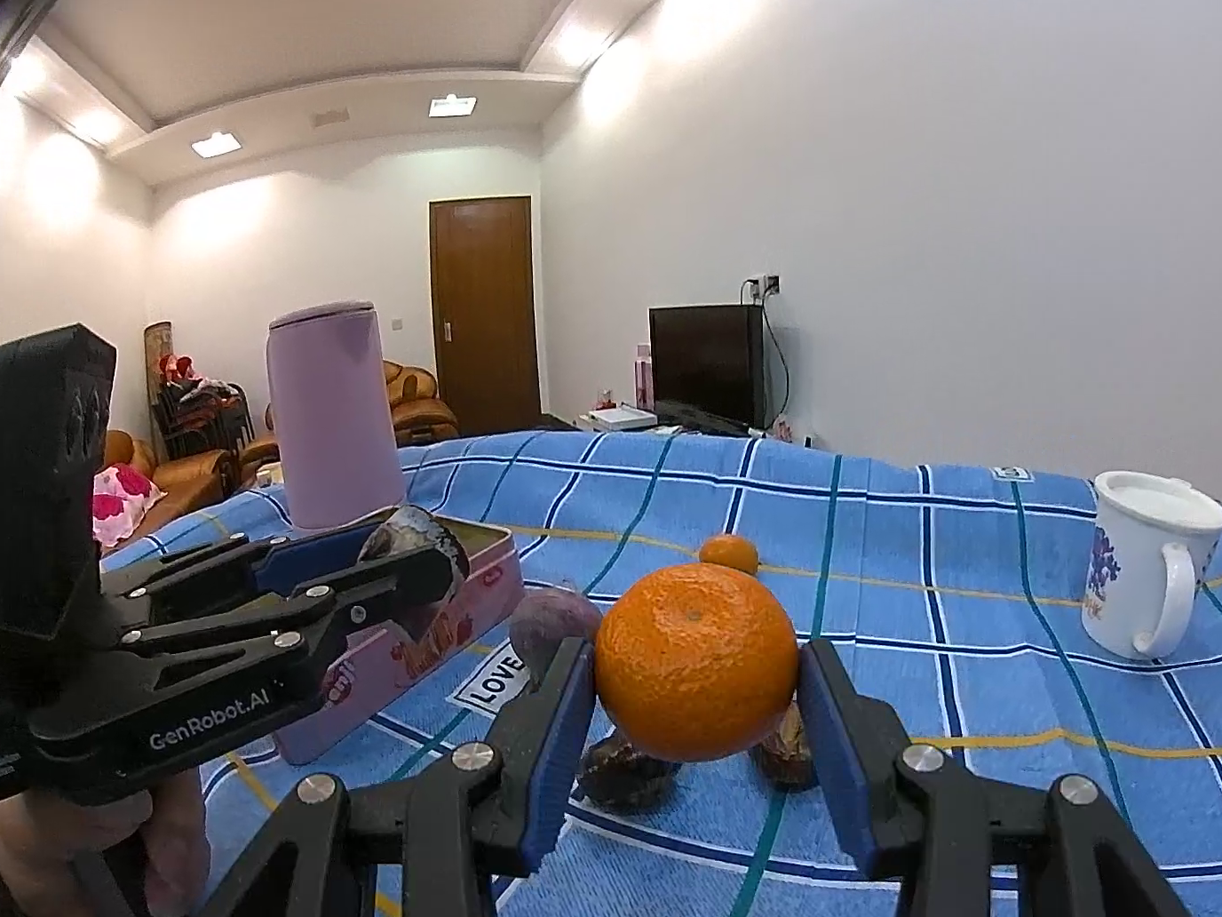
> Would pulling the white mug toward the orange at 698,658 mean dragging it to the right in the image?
no
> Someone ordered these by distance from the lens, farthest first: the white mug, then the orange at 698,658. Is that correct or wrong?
correct
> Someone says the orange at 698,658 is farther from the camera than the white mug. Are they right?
no
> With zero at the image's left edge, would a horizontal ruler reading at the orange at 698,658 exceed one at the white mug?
no
